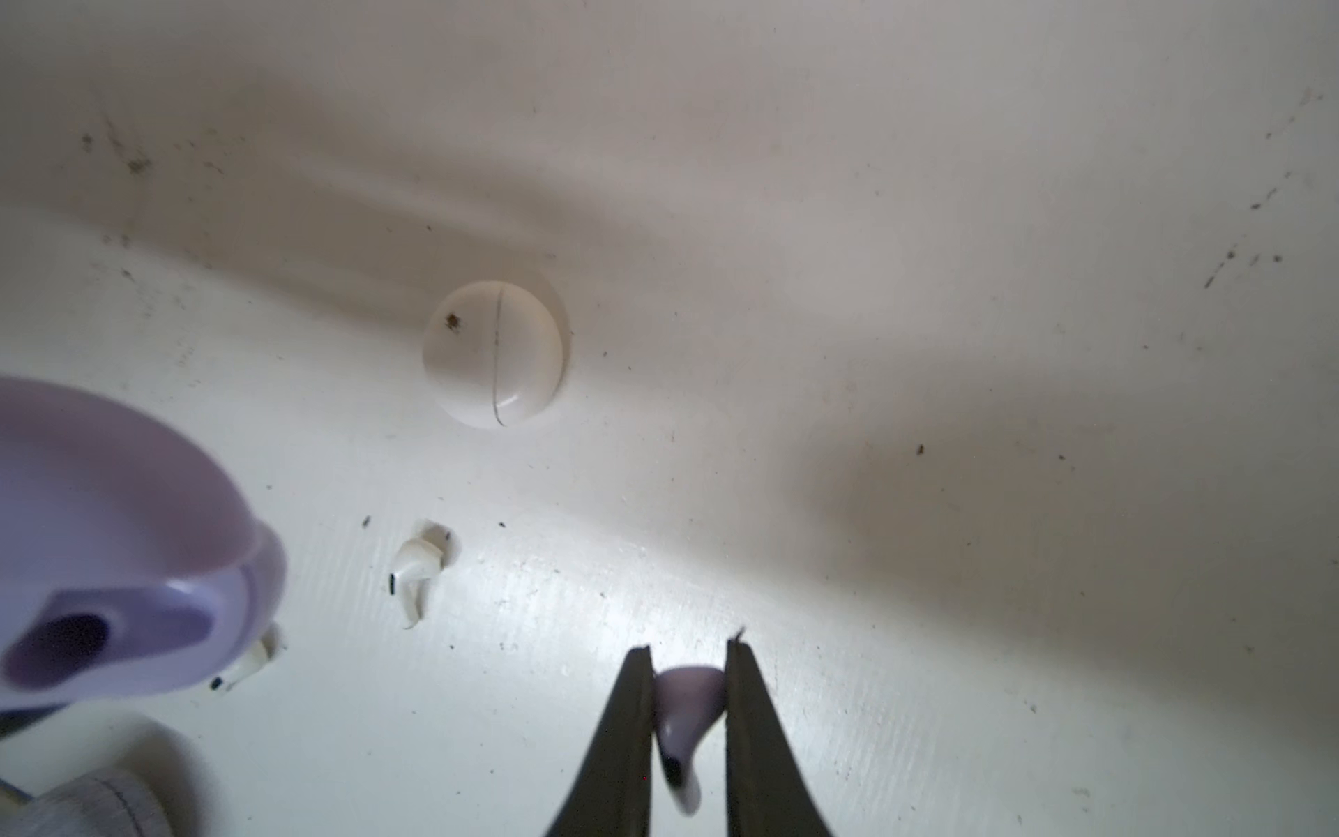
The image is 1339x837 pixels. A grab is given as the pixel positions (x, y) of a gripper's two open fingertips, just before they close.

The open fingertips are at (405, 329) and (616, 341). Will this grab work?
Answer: Yes

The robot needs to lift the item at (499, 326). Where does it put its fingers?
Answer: [[481, 457], [530, 263]]

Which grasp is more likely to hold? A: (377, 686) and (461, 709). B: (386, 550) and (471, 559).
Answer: B

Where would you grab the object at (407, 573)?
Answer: [[361, 557], [494, 586]]

